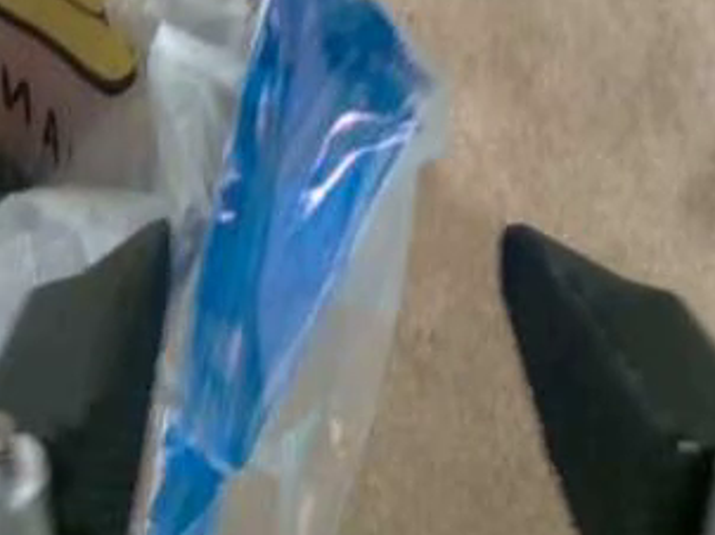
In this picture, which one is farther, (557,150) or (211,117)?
(557,150)

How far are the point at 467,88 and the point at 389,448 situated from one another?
262mm

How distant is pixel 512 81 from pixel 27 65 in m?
0.458

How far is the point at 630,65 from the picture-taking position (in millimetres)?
709

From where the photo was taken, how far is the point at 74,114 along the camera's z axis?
1.073 ft

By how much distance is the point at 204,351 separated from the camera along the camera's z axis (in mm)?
148

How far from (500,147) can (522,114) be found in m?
0.036

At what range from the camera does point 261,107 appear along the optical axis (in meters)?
0.159

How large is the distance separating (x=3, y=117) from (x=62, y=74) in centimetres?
4.0

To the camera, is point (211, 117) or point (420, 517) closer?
point (211, 117)

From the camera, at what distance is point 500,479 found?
20.74 inches

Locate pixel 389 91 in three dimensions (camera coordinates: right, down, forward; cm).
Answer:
(0.6, -2.6, 15.3)

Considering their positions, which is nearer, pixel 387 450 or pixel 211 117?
pixel 211 117

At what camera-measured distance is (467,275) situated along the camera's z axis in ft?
1.936

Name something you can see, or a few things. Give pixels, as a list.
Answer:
- bag (280, 294)

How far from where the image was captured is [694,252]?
0.637 metres

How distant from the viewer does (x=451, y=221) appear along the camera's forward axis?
609mm

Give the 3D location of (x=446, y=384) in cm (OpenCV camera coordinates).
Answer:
(6.1, 6.2, 55.0)
